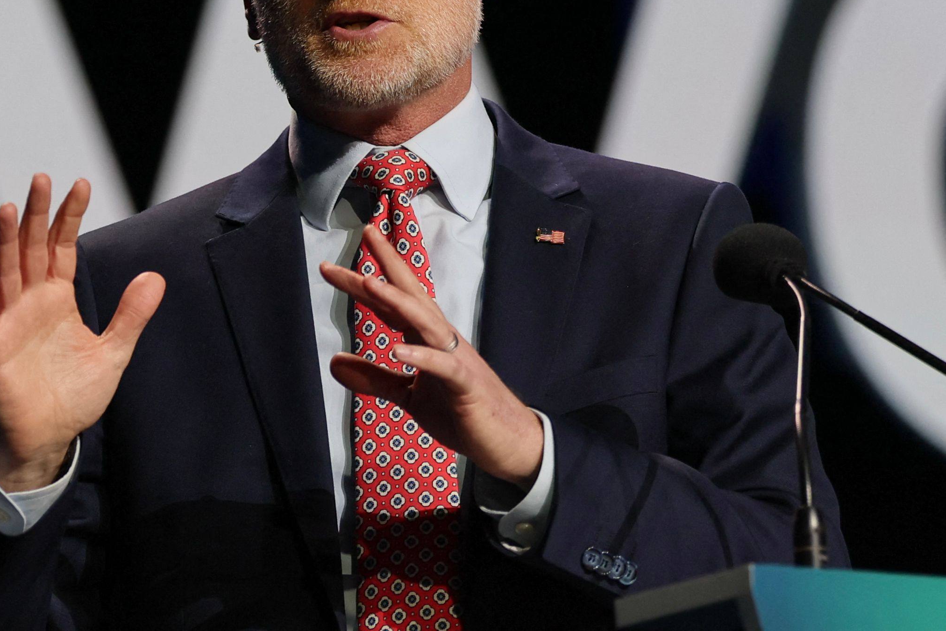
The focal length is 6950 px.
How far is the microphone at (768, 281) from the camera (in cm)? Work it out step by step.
Edges: (772, 224), (796, 565)
Physical size across the line of sight ≈ 17.7 cm
Size in the image = √((796 - 772)² + (565 - 224)²) = 342 px
Depth = focal length · physical size / size in the image = 6950 · 17.7 / 342 = 359.7 cm
